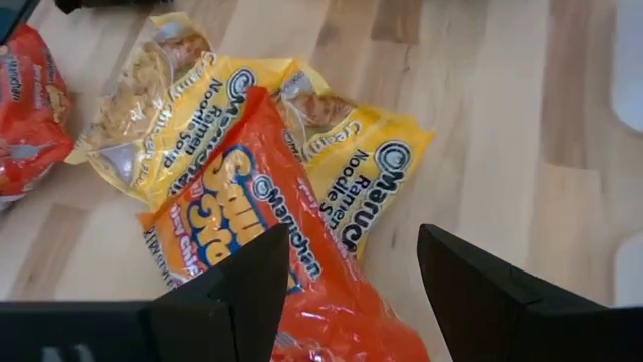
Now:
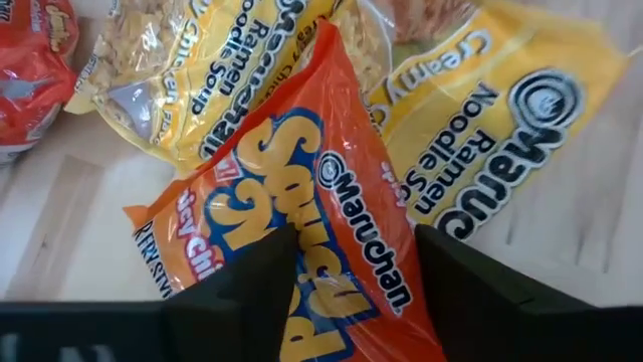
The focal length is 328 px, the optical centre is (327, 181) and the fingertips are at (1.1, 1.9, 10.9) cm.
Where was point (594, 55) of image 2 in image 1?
[415, 132]
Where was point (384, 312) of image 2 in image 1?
[305, 280]
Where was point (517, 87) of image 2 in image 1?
[379, 150]
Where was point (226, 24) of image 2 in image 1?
[192, 106]
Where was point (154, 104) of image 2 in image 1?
[135, 159]
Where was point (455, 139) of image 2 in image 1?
[347, 181]
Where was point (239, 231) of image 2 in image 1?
[204, 232]
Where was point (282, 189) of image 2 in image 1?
[227, 201]
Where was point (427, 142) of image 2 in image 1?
[331, 183]
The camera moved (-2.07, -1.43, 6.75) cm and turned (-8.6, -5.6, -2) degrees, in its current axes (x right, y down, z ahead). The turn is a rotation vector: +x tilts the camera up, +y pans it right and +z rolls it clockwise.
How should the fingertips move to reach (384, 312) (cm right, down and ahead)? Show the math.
Same point in image 1: (305, 280)
Lens distortion: small
With the camera's turn undone = (305, 280) rotated by (8.6, 5.6, 2) degrees = (335, 228)
Shift in y = 228 - 312 = -84 px
Pixels from centre = 228 - 181 = 47 px
Depth = (focal length * move down - pixels from centre * move ahead) / shift = (328 * (-1.43) - 47 * 6.75) / (-84) = (-469.04 - 317.25) / (-84) = -786.29 / (-84) = 9.4 cm
Right of the camera = (x - centre x) * depth / focal length = (384 - 327) * 9.4 / 328 = 1.6 cm
Down from the camera = (y - centre y) * depth / focal length = (312 - 181) * 9.4 / 328 = 3.8 cm
Offset = (right, down, depth) - fingertips = (1.6, 3.8, 9.4) - (1.1, 1.9, 10.9) = (0.5, 1.9, -1.5) cm
Would the fingertips close on that exact spot? maybe
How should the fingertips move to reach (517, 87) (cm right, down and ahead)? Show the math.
Same point in image 1: (379, 150)
Lens distortion: small
With the camera's turn undone = (379, 150) rotated by (8.6, 5.6, 2) degrees = (416, 101)
Shift in x = 416 - 517 = -101 px
Pixels from centre = 416 - 327 = 89 px
Depth = (focal length * move right - pixels from centre * move ahead) / shift = (328 * (-2.07) - 89 * 6.75) / (-101) = (-678.96 - 600.75) / (-101) = -1279.71 / (-101) = 12.7 cm
Right of the camera = (x - centre x) * depth / focal length = (517 - 327) * 12.7 / 328 = 7.4 cm
Down from the camera = (y - centre y) * depth / focal length = (87 - 181) * 12.7 / 328 = -3.6 cm
Offset = (right, down, depth) - fingertips = (7.4, -3.6, 12.7) - (1.1, 1.9, 10.9) = (6.3, -5.5, 1.8) cm
Would the fingertips close on that exact spot? no
